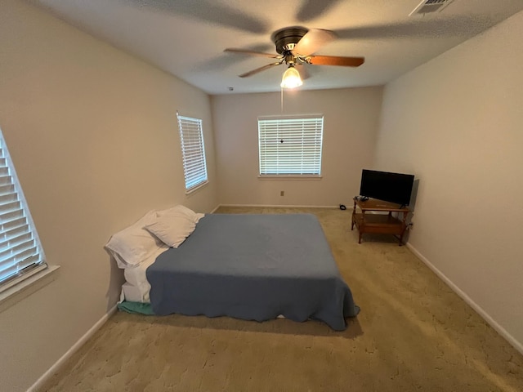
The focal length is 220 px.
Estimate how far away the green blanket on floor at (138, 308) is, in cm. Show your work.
Edges: (117, 306), (152, 310)
Actual size ≈ 33.6 cm
Size in pixels = √((152 − 117)² + (310 − 306)²) = 35 px
Depth = focal length × actual size ÷ size in pixels = 220 × 33.6 ÷ 35 = 211.2 cm
